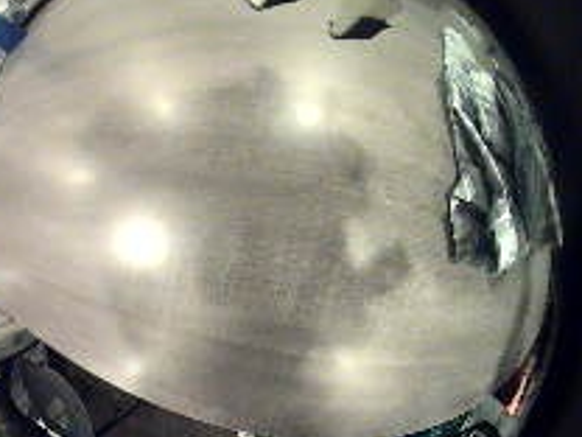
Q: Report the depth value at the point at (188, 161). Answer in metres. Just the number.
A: 0.157
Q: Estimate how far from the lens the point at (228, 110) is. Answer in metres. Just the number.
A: 0.169
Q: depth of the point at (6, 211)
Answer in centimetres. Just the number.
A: 10.0
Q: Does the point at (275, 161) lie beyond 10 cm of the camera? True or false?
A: True
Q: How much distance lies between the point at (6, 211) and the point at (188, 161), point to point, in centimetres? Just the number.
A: 27.8
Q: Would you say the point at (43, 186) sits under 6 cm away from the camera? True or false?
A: False
